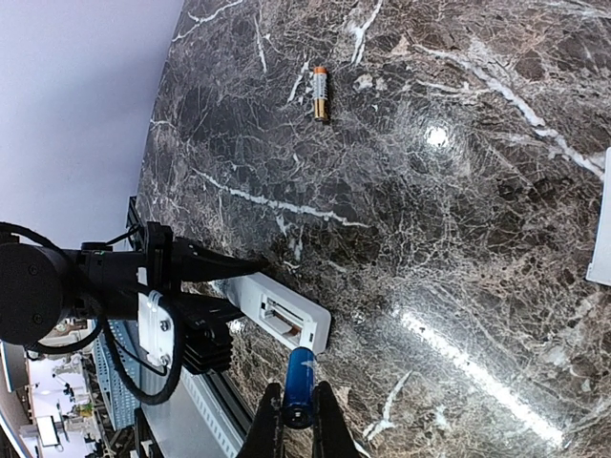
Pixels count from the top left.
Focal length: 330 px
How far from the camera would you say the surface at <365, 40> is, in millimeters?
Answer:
It's about 202 mm away.
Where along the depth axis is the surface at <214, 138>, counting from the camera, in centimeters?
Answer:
The depth is 36.3 cm.
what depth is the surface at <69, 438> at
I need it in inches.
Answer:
Around 89.0 in.
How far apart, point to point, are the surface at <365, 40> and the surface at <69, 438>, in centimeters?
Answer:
Around 382.2 cm.
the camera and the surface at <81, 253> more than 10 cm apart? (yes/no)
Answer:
Yes
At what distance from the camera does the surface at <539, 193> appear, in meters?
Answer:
0.127 m.
